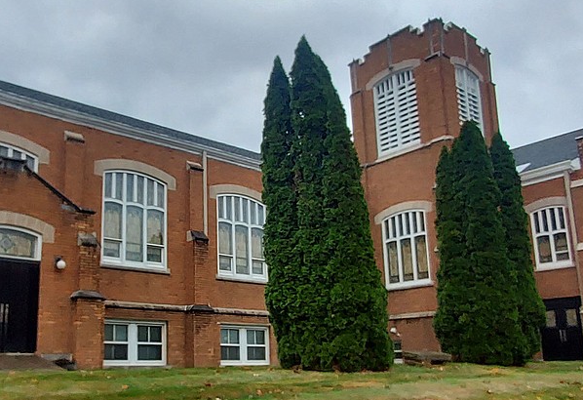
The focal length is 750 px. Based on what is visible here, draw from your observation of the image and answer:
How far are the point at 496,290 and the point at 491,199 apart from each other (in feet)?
8.53

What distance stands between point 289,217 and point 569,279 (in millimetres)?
12856

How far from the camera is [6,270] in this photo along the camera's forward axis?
56.5ft

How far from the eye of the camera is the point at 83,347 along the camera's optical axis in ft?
58.1

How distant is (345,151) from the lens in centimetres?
1751

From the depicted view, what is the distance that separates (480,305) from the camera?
68.7ft

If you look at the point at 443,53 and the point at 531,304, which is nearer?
the point at 531,304

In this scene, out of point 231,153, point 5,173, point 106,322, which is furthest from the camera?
point 231,153

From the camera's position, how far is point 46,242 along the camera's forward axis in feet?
58.5

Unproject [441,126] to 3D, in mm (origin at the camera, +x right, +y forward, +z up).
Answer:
(5307, 27353, 2661)

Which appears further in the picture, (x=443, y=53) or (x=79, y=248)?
(x=443, y=53)

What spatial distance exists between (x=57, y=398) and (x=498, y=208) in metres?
15.9

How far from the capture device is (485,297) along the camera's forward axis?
21003 mm

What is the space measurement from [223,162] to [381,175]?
7.03 m

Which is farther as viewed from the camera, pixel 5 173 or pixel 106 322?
pixel 106 322

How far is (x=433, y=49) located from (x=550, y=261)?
856cm

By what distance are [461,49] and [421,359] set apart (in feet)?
43.4

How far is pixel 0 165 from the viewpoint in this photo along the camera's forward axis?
57.1ft

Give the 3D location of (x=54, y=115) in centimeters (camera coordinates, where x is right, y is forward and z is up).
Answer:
(-684, 2084, 243)

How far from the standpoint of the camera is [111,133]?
22.3 metres

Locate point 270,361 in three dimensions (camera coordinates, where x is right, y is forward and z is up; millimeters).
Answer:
(-740, 25422, -5395)

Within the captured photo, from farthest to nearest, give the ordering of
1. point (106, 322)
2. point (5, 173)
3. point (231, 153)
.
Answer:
point (231, 153) → point (106, 322) → point (5, 173)

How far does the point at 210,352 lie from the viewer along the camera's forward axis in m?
22.9
